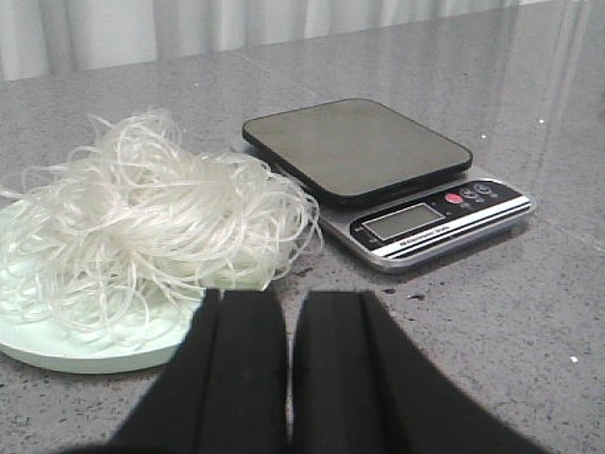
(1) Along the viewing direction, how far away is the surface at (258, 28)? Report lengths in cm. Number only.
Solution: 83.5
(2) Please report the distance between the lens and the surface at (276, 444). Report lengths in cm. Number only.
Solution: 8.0
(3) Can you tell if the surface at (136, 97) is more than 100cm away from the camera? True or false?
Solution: False
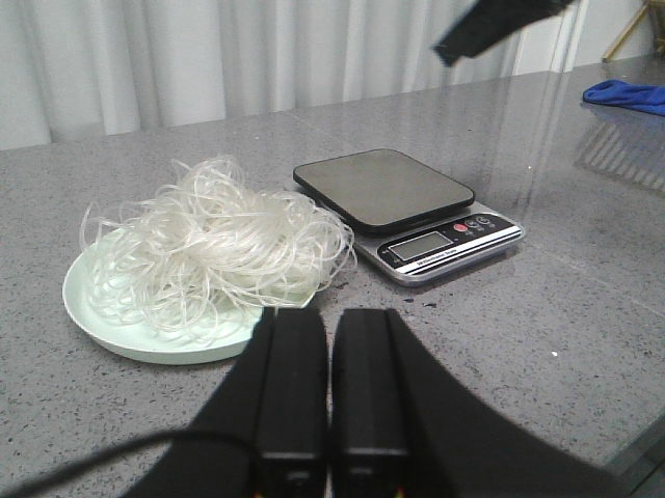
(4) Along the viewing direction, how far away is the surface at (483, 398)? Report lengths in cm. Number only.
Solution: 30.8
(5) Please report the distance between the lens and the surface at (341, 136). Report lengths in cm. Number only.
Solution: 71.9
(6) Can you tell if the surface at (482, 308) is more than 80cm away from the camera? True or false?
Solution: False
